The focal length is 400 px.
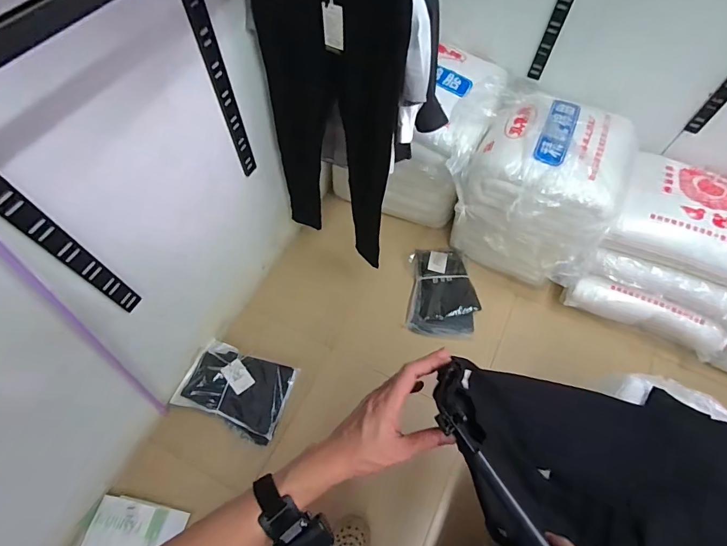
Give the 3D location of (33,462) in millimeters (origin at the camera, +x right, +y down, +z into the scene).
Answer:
(-855, 493, 1040)

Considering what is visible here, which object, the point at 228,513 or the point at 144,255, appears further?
the point at 144,255

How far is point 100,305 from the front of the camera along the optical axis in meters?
1.023

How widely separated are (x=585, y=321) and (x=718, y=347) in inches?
19.93

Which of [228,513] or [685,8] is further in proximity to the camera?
[685,8]

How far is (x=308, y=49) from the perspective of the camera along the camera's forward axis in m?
1.071

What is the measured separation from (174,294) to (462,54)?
143.4 cm

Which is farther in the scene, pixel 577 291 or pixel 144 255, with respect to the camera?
pixel 577 291

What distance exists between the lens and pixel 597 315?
1690 millimetres

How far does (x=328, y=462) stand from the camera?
0.409 meters

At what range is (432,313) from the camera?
67.05 inches

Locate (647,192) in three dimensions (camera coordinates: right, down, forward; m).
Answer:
(1.041, -0.292, 1.430)

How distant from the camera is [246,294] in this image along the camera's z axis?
168.4 cm

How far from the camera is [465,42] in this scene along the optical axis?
165.9 centimetres

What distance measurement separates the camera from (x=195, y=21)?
3.042 feet

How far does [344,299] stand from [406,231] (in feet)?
1.411

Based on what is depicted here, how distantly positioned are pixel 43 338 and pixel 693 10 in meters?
2.195

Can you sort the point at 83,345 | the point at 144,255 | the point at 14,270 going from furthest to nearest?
the point at 144,255 > the point at 83,345 > the point at 14,270

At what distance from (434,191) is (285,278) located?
2.540 ft

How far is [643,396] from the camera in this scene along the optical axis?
107.1cm

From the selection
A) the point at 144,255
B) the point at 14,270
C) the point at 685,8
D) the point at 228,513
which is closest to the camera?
the point at 228,513

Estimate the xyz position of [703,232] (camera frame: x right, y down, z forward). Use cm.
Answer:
(121.0, -14.2, 137.3)

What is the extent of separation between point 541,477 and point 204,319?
4.151ft
